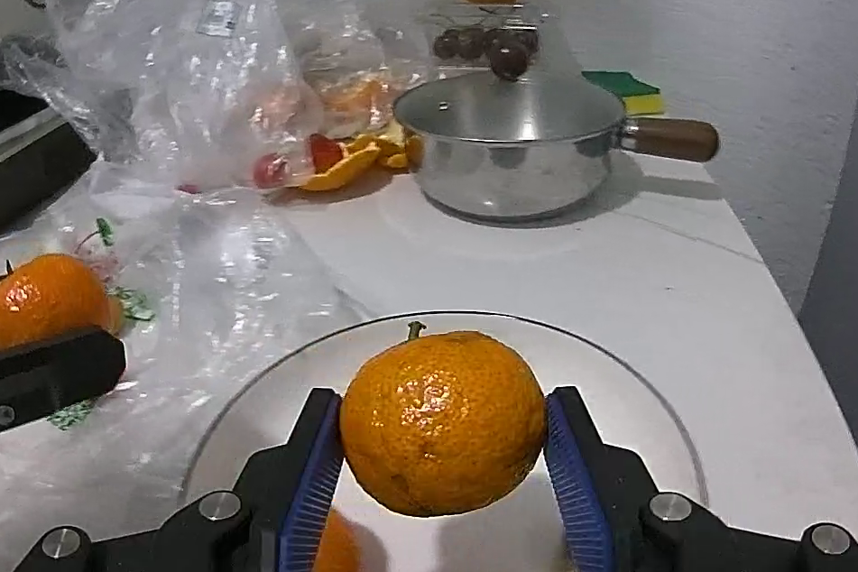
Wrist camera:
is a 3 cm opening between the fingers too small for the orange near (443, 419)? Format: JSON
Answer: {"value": true}
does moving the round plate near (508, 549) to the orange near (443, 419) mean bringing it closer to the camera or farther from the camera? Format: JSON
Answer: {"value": "closer"}
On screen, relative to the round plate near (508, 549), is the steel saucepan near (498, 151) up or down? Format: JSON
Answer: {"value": "up"}
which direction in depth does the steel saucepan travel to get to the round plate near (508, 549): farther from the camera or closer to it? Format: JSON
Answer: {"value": "closer"}
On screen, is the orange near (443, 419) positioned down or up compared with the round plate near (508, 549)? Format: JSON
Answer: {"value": "up"}
